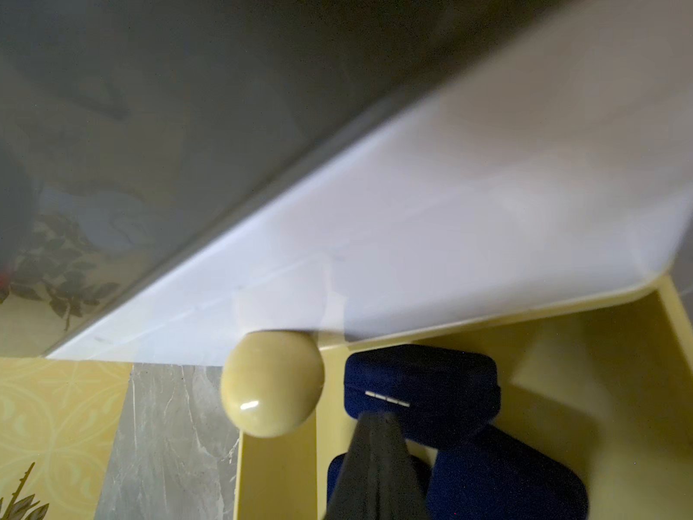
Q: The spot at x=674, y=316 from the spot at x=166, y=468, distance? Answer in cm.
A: 45.8 cm.
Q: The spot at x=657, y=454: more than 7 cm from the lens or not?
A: Yes.
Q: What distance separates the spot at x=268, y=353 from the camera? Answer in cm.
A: 8.3 cm.
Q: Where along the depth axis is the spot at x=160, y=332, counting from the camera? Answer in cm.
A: 9.6 cm.
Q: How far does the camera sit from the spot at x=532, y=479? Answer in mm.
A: 100 mm.
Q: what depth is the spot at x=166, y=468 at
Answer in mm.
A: 355 mm.
